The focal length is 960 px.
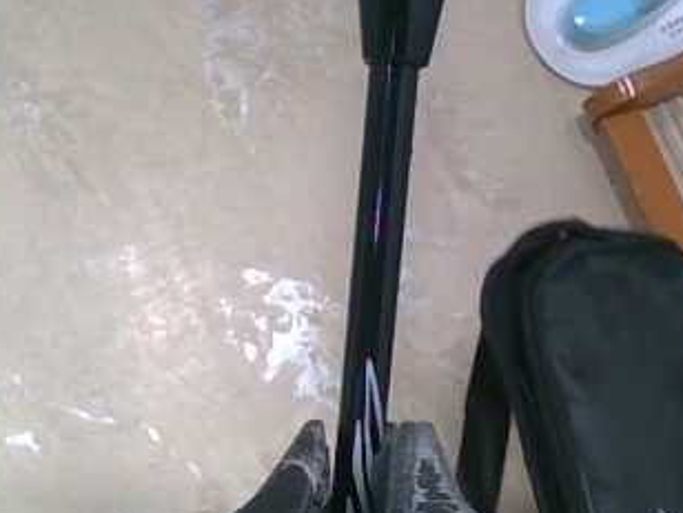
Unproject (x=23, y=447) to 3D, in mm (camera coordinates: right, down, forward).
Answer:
(-129, 78, 399)

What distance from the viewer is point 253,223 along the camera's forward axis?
0.430 metres

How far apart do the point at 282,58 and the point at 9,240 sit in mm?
144

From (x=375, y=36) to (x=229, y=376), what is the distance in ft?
1.017

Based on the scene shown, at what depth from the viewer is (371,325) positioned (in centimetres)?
12.4

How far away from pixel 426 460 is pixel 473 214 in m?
0.323

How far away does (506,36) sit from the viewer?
46.3 cm

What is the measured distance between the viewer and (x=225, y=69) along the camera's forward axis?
44.4 centimetres

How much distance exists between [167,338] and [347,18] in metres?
0.171

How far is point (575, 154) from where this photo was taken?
453 mm

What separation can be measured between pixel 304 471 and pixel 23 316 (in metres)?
0.318

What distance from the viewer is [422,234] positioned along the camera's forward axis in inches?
17.19

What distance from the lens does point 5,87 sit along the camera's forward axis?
0.431 metres

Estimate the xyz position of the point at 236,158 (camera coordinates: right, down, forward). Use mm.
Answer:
(-46, -43, 435)

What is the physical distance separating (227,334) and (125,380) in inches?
1.83

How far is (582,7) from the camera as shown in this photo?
454 mm

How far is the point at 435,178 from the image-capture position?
0.443 meters

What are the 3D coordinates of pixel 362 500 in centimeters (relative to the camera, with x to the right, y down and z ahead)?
(0.3, 2.9, 11.4)
